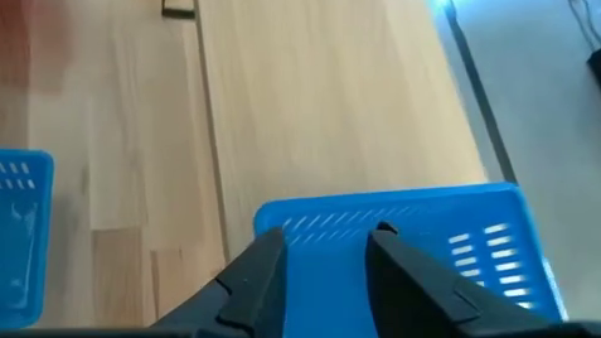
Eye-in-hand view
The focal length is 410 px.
How much farther off is the surface at [310, 13] than the surface at [290, 337]? 0.091 m
Of the surface at [526, 169] and the surface at [164, 225], which sits deeper in the scene? The surface at [526, 169]
How far from the camera would you say the surface at [24, 75] is? 0.342 m
